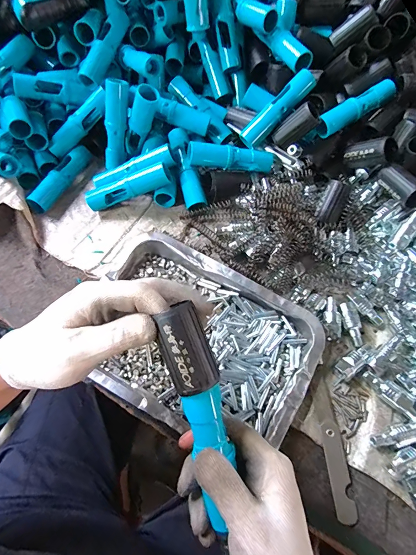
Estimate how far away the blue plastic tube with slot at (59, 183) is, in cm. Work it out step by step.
Edges: (87, 149), (31, 211)
Real size: about 12.1 cm
Size in pixels = sqrt((87 - 31)^2 + (211 - 149)^2) = 84 px
Focal length: about 330 px
Distance from the camera = focal length * real size / size in pixels = 330 * 12.1 / 84 = 47.5 cm
